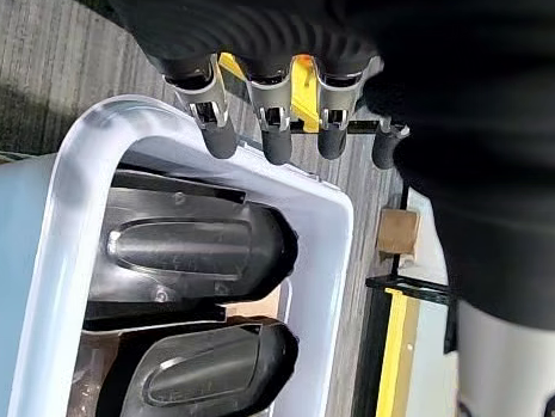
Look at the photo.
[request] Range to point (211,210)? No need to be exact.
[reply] 0.43 m from the camera.
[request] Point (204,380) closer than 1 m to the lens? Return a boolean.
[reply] True
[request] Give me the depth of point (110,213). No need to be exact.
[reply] I'd estimate 0.36 m.
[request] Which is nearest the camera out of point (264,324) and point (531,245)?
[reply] Point (531,245) is closer.
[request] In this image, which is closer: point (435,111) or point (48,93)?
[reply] The closer one is point (435,111).
